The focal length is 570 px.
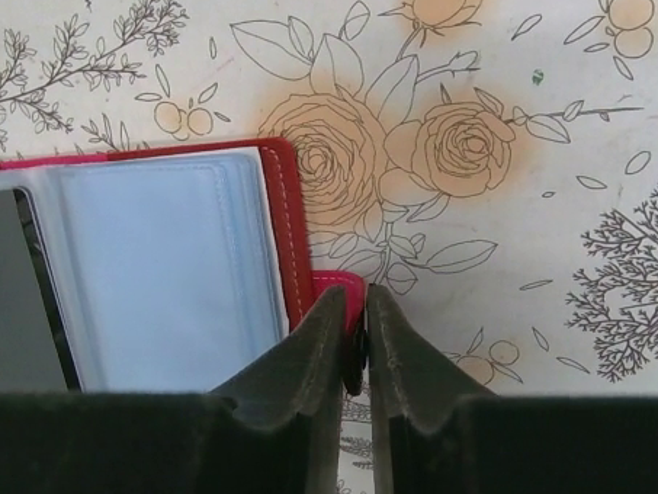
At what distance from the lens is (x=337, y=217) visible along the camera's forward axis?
0.168 meters

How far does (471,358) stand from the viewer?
170 mm

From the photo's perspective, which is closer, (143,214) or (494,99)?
(494,99)

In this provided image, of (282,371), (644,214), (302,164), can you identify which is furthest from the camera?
(302,164)

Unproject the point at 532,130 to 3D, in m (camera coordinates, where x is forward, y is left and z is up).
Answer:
(0.145, -0.053, 0.031)

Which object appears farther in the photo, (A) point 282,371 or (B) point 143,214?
(B) point 143,214

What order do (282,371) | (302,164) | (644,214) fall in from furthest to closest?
(302,164)
(644,214)
(282,371)

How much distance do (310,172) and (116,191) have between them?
0.059 m

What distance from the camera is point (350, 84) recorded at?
0.155 m

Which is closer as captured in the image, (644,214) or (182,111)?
(644,214)

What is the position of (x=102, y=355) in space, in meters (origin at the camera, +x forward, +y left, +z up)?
(0.197, 0.076, -0.036)

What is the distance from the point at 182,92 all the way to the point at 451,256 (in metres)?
0.092

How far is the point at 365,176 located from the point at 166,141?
6.3 centimetres

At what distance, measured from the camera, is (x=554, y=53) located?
0.453 feet

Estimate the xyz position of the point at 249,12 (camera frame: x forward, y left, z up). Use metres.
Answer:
(0.156, 0.022, 0.065)

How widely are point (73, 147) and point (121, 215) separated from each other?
0.030 metres

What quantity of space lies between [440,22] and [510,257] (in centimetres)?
6.6

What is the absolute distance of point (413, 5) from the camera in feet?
0.471

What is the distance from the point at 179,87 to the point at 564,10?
4.26 inches

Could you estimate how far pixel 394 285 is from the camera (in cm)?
17.0

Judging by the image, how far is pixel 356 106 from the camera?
0.156 meters

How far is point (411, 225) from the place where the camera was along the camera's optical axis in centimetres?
16.2

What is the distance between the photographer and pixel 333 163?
16.3cm
